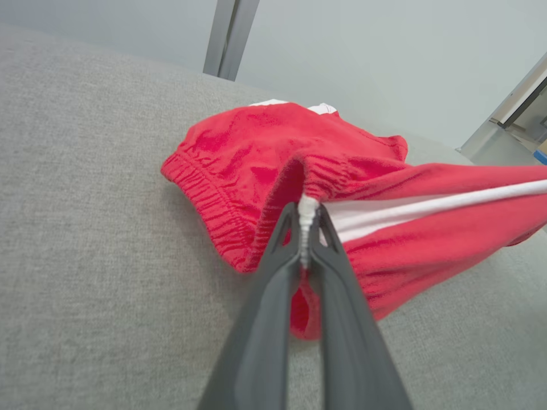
The gathered elastic waistband at x=205, y=194 is at a depth of 16.6 cm.
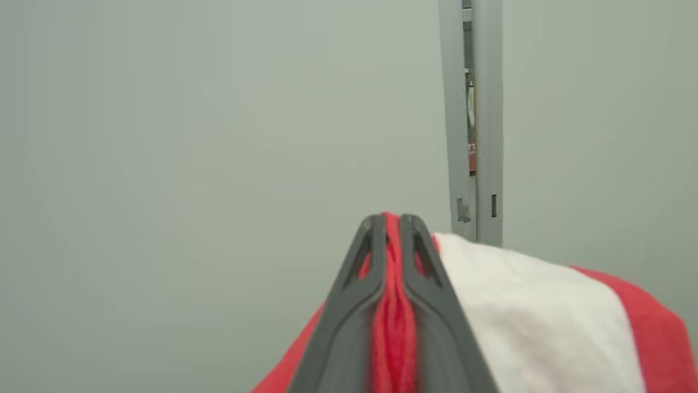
Pixel x=29, y=390 is at a depth of 60.7 cm.
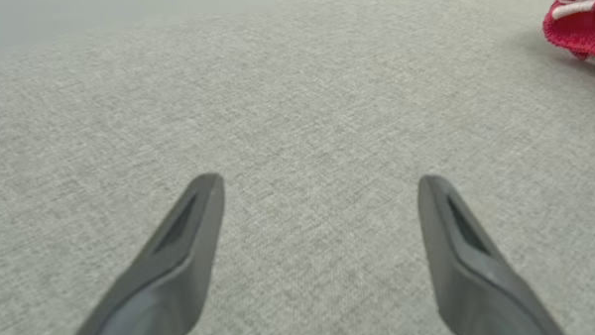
Pixel x=312, y=42 is at a depth of 26.5 cm.
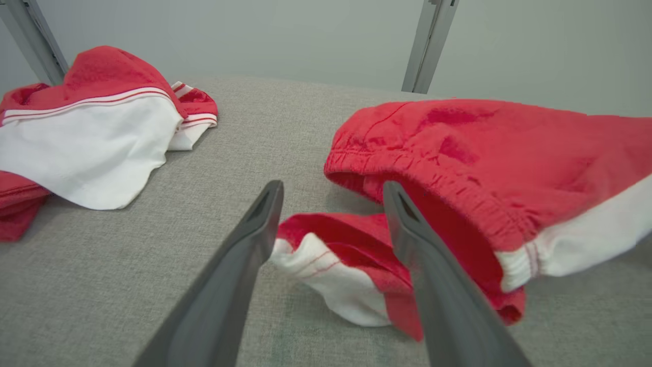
The elastic waistband at x=407, y=168 is at a depth of 13.9 cm.
